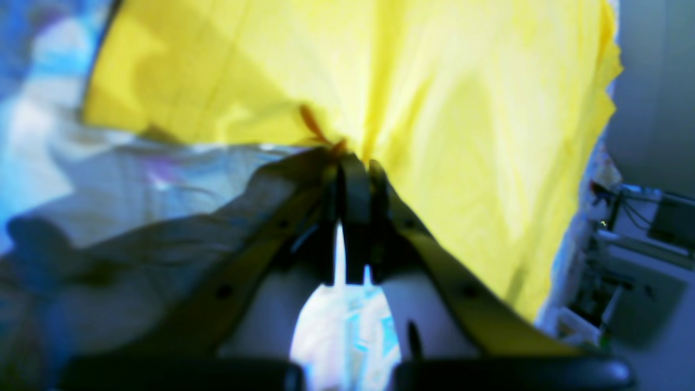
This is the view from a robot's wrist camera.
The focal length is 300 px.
Tell me the distance between pixel x=154, y=291 and pixel x=357, y=260. (in cm) Answer: 6.4
Tell me the distance between pixel x=172, y=83 and pixel x=235, y=78. (in cm) Answer: 1.8
Tell me the distance between pixel x=166, y=137 and pixel x=239, y=270. (in cm) Answer: 4.6
Tell me how far into the scene pixel x=193, y=140 sits, measured from the camera. (in cm) Answer: 8.9
distance camera pixel x=166, y=137
(in cm) Answer: 8.4
is pixel x=154, y=291 further away than 7 centimeters from cam
(yes/no) Answer: yes
Pixel x=172, y=83: more than 20 centimeters from the lens or not? (yes/no) Answer: no
Tell me how far into the scene pixel x=235, y=78 sits, measured from the camera. (in cm) Answer: 9.3
